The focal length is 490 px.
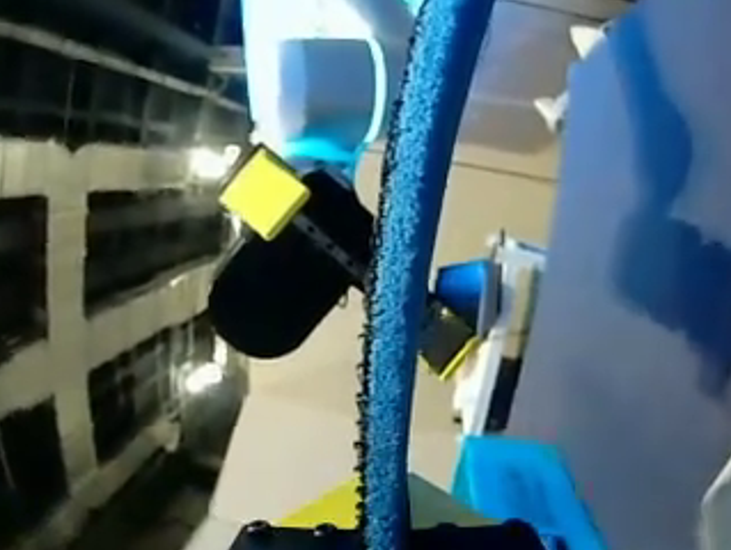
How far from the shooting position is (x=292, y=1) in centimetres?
154.8

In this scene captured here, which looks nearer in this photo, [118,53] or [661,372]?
[661,372]

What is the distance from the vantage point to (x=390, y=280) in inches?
2.29

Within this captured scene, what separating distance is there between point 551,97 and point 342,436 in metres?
2.053

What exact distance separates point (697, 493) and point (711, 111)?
33.1cm

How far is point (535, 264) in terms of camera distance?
1.610 m

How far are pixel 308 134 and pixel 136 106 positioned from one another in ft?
17.478

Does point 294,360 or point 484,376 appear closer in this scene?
point 484,376

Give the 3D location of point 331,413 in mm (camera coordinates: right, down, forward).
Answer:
(-201, 792, 2701)

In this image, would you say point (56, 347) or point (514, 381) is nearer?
point (514, 381)

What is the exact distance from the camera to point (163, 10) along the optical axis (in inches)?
182.87

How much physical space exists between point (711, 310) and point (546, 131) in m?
1.910

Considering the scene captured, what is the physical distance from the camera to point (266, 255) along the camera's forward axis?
27.3 centimetres

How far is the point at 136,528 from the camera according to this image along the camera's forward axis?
14.430 ft

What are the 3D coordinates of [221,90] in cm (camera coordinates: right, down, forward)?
(-196.8, -250.0, 605.1)

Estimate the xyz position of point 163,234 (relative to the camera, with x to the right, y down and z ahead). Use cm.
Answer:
(-246.7, -50.0, 557.1)

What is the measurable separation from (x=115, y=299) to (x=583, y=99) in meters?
5.207

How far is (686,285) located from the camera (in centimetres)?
37.1

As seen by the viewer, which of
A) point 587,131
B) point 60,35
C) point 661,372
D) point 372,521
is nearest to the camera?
point 372,521

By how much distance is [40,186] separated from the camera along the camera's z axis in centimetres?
371.2

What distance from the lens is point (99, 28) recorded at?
3866 millimetres

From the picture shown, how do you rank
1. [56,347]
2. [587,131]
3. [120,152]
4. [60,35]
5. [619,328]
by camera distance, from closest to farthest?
[619,328], [587,131], [60,35], [56,347], [120,152]

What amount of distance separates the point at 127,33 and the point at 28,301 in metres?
2.889
